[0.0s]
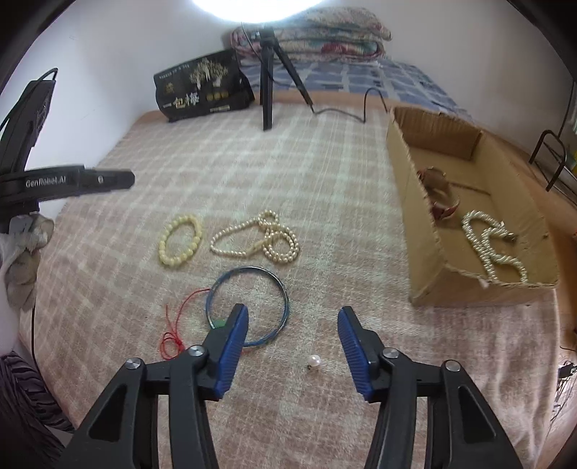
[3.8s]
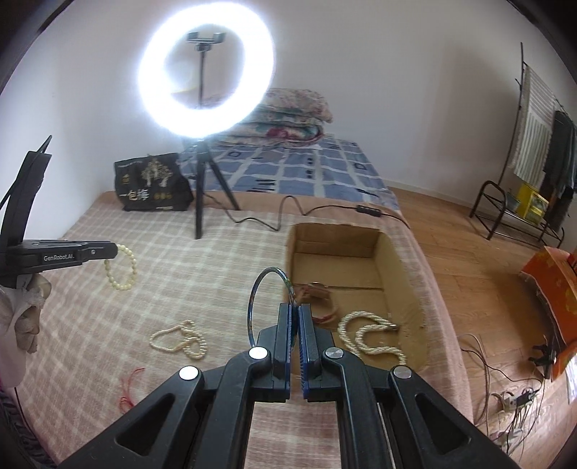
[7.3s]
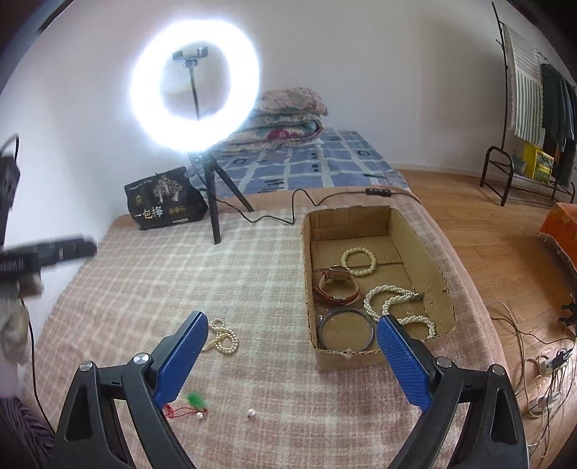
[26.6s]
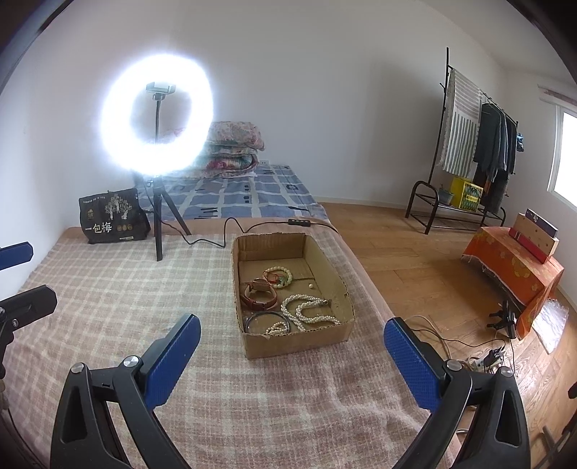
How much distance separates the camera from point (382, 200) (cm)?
196.3
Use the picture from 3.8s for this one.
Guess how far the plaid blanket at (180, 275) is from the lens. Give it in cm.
35.1
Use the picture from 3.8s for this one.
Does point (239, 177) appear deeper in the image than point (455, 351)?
yep
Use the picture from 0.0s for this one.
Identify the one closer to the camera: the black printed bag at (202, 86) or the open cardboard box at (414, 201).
open cardboard box
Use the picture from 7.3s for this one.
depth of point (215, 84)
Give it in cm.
121.3
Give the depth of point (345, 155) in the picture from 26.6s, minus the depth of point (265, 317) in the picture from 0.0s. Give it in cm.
152.6
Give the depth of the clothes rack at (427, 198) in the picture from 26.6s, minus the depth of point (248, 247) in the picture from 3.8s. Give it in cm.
122.5
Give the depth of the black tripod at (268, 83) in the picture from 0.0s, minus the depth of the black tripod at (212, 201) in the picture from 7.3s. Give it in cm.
-15.0
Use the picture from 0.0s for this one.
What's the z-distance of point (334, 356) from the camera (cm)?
14.9
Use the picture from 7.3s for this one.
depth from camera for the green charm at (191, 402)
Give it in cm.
20.9
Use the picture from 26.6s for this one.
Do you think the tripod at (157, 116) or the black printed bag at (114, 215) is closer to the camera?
tripod
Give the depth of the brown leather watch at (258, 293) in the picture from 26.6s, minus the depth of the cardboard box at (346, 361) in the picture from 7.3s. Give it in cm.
20.5
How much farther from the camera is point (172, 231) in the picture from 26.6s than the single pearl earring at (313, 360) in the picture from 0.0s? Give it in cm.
44.2
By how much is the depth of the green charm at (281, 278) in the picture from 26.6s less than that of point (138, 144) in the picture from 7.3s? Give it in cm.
26.4
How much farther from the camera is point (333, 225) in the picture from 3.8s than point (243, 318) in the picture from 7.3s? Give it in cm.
7.4
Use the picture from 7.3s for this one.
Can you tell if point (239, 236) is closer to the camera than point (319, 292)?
nope
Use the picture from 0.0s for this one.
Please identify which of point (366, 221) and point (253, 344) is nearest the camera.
point (253, 344)
